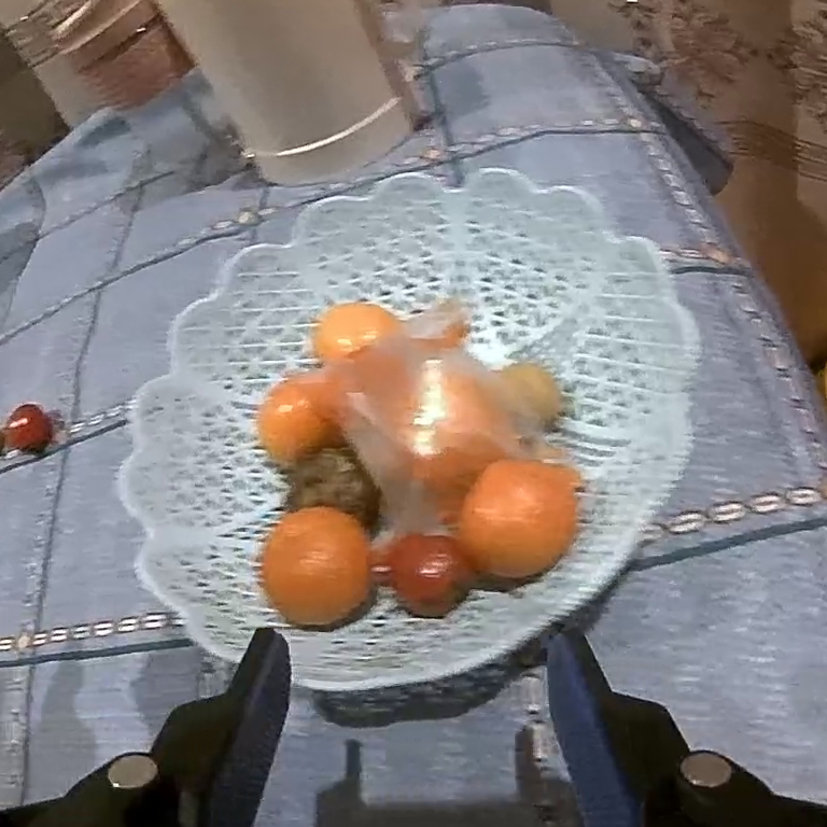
To reach the orange at pixel (314, 563), the pale blue lattice fruit basket at pixel (572, 296) would have to move horizontally in the image, toward the left.
In this shot, the vertical image direction of the pale blue lattice fruit basket at pixel (572, 296) with respect to the orange at pixel (314, 563) is up.
